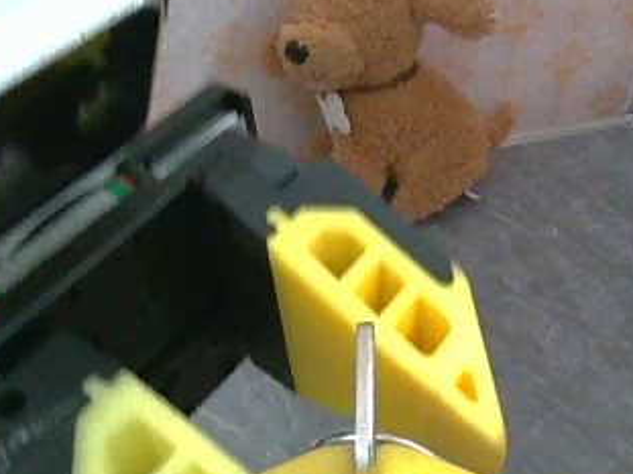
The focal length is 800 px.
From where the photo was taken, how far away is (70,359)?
0.146m

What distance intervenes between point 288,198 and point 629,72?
31.48 inches

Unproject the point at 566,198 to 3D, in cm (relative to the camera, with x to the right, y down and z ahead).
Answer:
(22.9, -3.5, 71.3)

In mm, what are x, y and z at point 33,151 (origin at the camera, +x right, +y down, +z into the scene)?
(-43, -13, 124)

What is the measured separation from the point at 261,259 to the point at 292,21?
0.476 meters

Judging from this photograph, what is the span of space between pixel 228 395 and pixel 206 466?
16.86 inches

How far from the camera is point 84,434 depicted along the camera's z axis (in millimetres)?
136

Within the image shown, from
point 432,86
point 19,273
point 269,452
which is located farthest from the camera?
point 432,86

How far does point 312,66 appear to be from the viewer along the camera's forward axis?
59.9 centimetres

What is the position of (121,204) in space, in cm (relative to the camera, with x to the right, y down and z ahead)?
(-3.9, -0.7, 16.3)

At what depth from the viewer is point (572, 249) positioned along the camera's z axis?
66.6 centimetres

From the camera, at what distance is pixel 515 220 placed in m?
0.691

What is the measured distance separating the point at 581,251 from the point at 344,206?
541 millimetres

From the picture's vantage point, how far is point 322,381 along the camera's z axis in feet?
0.603

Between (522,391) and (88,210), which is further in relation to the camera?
(522,391)

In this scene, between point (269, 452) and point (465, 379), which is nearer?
point (465, 379)

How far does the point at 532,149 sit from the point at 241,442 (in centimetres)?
41.5

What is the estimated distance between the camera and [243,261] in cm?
17.5

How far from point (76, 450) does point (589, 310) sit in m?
0.545

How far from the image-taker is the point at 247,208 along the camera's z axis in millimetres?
165

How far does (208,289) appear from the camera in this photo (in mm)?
190

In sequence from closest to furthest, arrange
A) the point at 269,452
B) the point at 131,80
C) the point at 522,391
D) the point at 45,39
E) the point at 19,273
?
the point at 45,39
the point at 131,80
the point at 19,273
the point at 269,452
the point at 522,391

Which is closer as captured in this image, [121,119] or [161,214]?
[121,119]
